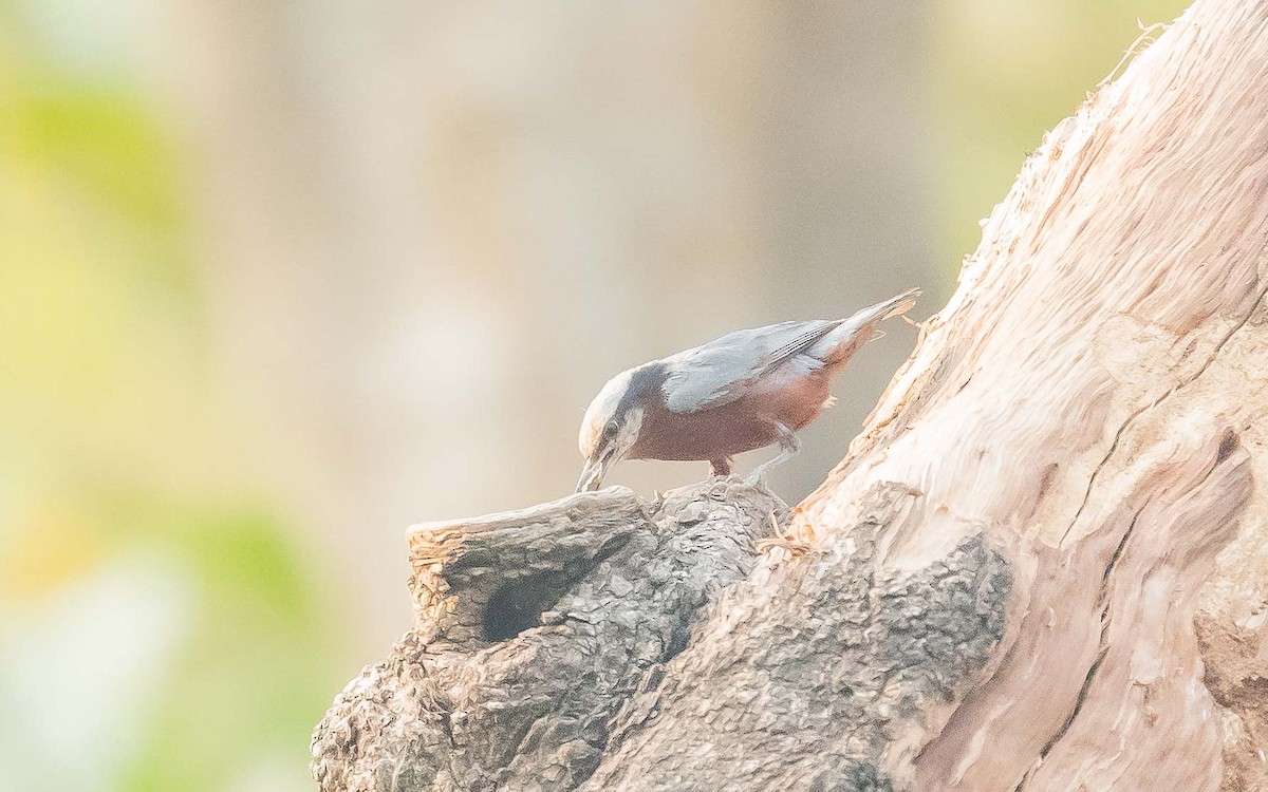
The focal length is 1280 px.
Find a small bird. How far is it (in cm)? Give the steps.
Pixel: (727, 395)
Edges: (582, 451), (919, 291)
Apparent size = √((919 - 582)² + (451 - 291)²) = 373 px
Real size ≈ 12.0 cm
Distance = focal length × real size / apparent size = 1280 × 12.0 / 373 = 41.2 cm
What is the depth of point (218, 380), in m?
0.479
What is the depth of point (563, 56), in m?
0.451
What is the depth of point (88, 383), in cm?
46.5
